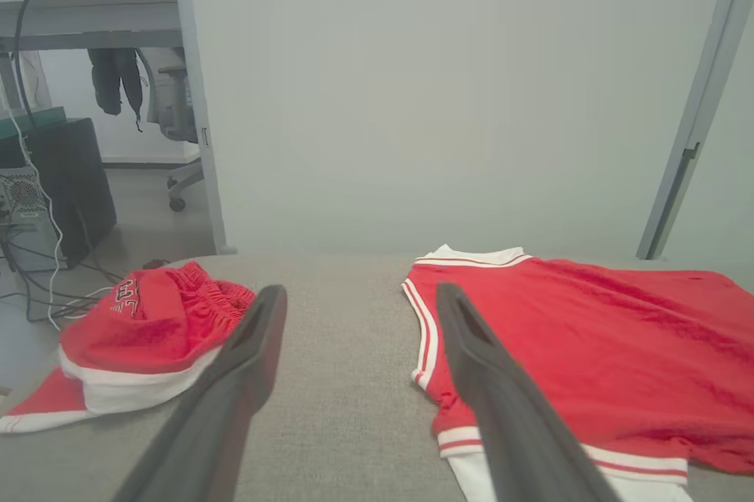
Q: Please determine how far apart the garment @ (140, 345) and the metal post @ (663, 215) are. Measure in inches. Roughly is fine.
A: Approximately 40 in.
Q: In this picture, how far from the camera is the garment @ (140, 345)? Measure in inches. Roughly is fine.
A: About 11 in from the camera.
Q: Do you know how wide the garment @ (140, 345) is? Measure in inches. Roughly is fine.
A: About 3 in across.
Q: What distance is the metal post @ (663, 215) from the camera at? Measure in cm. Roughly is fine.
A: Maybe 84 cm.
